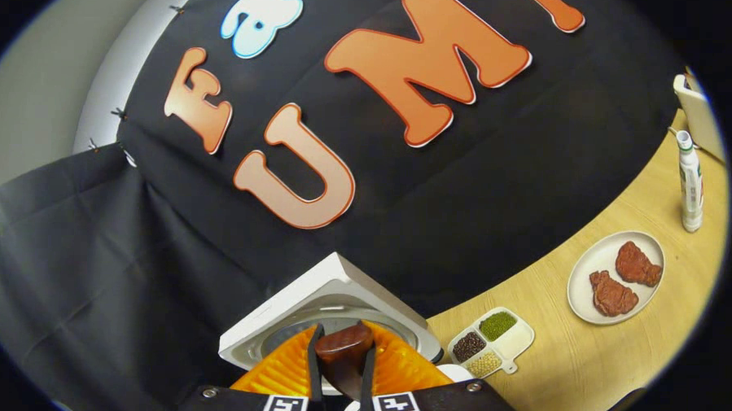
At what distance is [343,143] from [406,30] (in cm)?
33.0

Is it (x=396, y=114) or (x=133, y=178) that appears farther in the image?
(x=133, y=178)

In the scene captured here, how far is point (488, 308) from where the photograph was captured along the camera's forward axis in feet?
1.65

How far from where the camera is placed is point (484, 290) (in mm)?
670

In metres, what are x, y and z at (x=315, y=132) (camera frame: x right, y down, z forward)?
(-0.114, -0.193, 0.578)

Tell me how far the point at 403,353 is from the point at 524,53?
61.2cm

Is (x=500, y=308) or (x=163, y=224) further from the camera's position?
(x=163, y=224)

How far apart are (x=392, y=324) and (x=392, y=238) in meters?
0.41

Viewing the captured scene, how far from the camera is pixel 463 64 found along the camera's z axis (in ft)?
1.42

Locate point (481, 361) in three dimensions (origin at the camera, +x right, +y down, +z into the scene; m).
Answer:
(0.227, 0.328, 0.373)

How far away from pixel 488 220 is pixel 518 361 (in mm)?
384

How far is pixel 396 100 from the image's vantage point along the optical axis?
50.0cm

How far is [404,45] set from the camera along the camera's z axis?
43.9 cm

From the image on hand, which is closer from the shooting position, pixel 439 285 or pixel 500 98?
pixel 500 98

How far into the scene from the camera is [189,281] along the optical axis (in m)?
0.65

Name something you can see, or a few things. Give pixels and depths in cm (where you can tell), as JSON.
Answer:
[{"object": "plate", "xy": [616, 277]}, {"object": "wooden spoon", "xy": [342, 350], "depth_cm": 10.0}, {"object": "lid", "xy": [318, 299], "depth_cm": 24.5}, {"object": "bottle", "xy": [690, 182]}, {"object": "divided tray", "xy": [491, 341], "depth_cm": 40.2}]

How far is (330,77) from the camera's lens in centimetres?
50.5

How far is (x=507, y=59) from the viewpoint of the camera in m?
0.40
